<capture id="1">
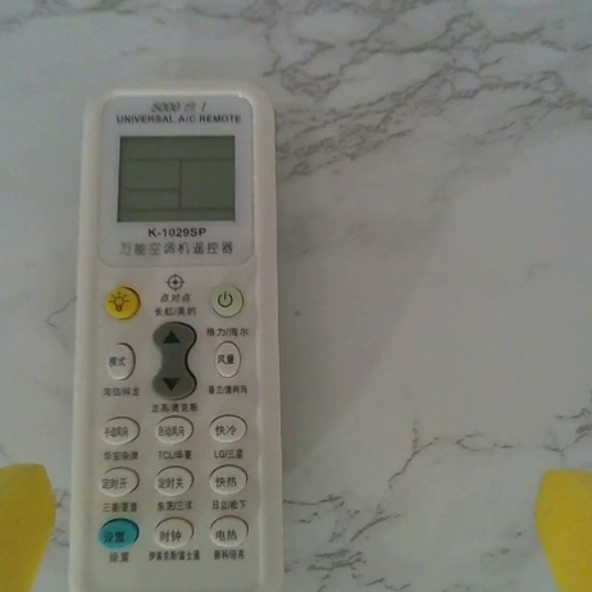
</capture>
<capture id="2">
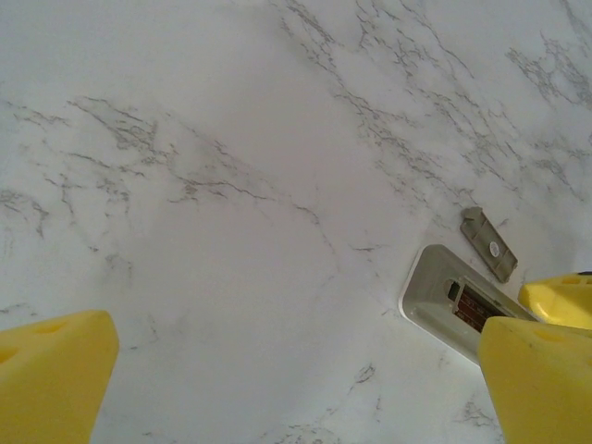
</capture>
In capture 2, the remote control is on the right.
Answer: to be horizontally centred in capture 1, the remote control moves right.
